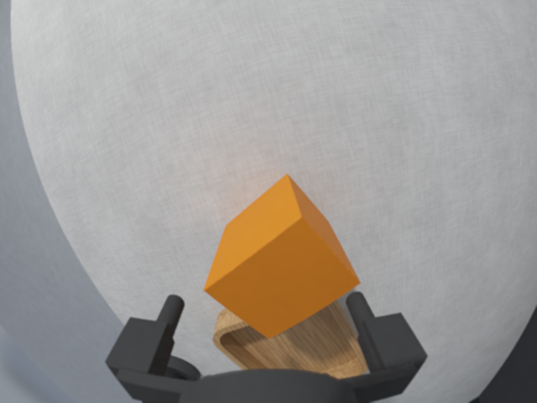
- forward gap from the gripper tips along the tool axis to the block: 0.4 in
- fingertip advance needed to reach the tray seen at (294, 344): 4.1 in
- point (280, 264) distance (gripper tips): 0.9 in
